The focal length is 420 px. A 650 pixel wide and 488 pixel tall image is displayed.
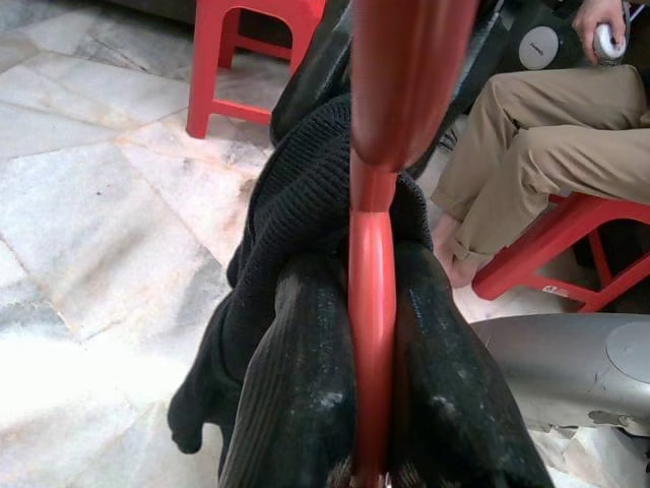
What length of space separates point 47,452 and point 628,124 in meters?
1.279

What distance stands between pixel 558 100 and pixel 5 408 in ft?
4.009

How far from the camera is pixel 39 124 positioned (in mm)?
1018

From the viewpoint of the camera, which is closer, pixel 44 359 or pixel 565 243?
pixel 44 359

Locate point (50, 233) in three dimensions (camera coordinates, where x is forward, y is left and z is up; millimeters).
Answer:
(883, 607, 24)

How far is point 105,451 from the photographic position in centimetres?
70.9

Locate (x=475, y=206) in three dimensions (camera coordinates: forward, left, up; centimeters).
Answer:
(92.0, -32.8, 8.4)

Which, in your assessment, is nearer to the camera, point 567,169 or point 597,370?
point 597,370

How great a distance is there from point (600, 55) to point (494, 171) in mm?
315

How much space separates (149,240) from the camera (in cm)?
94.1

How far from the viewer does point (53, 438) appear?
69.9 centimetres

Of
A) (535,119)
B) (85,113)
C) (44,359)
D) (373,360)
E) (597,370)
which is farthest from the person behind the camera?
(85,113)

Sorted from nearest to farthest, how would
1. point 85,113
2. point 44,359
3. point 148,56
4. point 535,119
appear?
1. point 44,359
2. point 535,119
3. point 85,113
4. point 148,56

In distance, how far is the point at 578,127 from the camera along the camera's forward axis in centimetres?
79.4

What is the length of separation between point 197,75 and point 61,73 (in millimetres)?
428

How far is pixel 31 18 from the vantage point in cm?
120.5

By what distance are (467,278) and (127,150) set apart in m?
0.931

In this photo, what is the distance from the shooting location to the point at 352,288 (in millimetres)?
67

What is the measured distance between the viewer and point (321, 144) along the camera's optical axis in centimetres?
9.8

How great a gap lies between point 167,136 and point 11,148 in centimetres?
35.1

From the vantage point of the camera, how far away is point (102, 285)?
0.856 m

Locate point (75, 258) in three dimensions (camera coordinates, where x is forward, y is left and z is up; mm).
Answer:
(869, 543, -31)

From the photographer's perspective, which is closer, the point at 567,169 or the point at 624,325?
the point at 624,325
